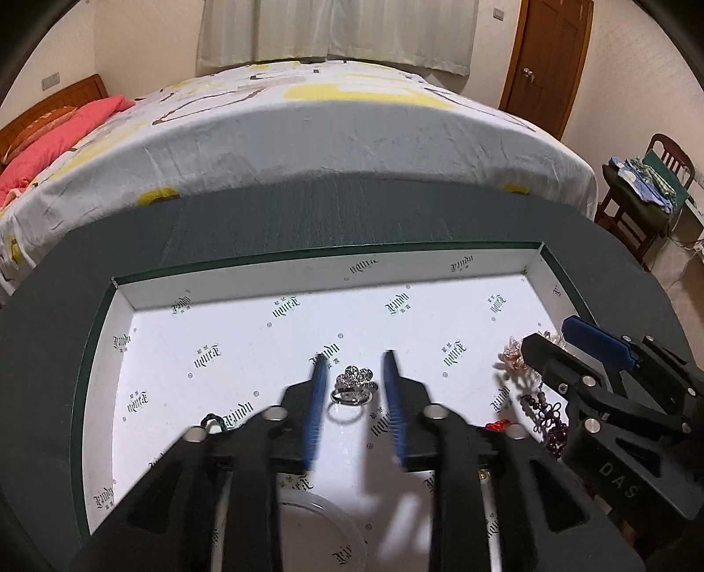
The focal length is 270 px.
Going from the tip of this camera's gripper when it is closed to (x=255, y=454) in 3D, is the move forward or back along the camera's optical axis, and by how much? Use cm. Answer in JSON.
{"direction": "back", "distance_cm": 7.3}

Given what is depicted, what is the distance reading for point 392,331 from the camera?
16.4 cm

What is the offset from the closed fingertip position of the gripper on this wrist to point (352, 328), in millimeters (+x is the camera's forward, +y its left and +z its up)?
(33, 2, 14)

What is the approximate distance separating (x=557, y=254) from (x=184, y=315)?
377mm

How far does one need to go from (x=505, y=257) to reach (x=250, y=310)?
19.1 cm

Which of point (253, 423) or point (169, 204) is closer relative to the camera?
point (253, 423)

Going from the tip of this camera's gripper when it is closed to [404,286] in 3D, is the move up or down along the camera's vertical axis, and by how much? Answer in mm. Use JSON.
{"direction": "up", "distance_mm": 40}

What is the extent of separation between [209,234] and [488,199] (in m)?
0.347

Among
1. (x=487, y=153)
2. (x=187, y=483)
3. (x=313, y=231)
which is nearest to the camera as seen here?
(x=187, y=483)

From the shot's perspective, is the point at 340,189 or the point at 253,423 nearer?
the point at 253,423

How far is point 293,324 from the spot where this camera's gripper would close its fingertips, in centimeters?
5.2

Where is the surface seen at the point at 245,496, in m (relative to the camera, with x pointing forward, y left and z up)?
(0.043, 0.024, -0.044)

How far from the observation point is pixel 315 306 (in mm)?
171

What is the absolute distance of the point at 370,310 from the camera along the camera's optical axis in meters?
0.172

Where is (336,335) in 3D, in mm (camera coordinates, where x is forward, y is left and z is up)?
(159, 11, -24)

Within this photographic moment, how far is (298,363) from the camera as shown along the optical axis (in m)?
0.147

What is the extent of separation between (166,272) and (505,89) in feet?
7.441

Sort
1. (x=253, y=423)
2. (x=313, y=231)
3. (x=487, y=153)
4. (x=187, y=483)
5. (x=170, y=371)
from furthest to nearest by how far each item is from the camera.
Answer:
1. (x=487, y=153)
2. (x=313, y=231)
3. (x=170, y=371)
4. (x=253, y=423)
5. (x=187, y=483)

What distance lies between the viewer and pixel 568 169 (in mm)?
356

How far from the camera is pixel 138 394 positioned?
120 millimetres

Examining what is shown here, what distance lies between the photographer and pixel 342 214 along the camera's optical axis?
27.2 centimetres

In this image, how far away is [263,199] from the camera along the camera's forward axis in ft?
0.944

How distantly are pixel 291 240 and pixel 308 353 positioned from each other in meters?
0.126

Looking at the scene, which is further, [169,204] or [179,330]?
[169,204]

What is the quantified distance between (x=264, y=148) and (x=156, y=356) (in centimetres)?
28.3

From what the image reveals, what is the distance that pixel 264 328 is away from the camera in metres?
0.159

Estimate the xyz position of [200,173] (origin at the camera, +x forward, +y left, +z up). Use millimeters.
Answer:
(299, 212, 167)
